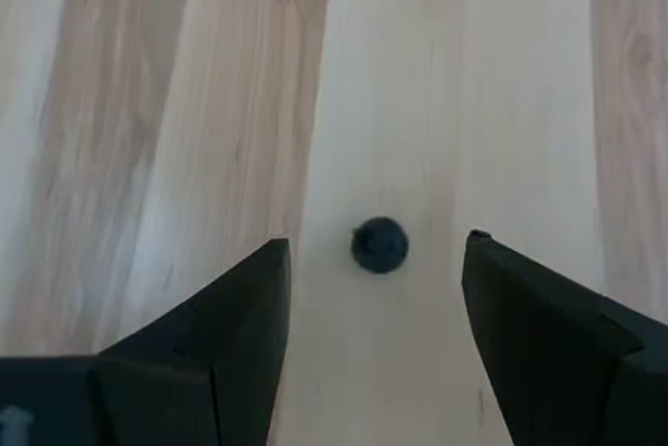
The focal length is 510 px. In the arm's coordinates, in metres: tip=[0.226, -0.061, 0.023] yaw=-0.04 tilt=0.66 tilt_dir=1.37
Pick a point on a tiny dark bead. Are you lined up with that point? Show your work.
Tiny dark bead: pixel (379, 247)
Where the gripper would land if lowered straight down: (349, 273)
Gap right in the image ≈ 0.008 m
Gap up in the image ≈ 0.007 m
Image right, in the arm's axes = (cos(yaw), sin(yaw)) = (cos(-0.04), sin(-0.04)) = (0.999, -0.040)
Image up, in the arm's axes = (-sin(yaw), cos(yaw)) = (0.040, 0.999)
Move = gap right · image right + gap up · image up = 0.008 · (0.999, -0.040) + 0.007 · (0.040, 0.999) = (0.008, 0.007) m
New position = tip + move = (0.226, -0.061) + (0.008, 0.007) = (0.234, -0.054) m
Distance to move = √(0.008² + 0.007²) = 0.011 m
Lined up (within 0.02 m)? 0.011 < 0.02, so yes
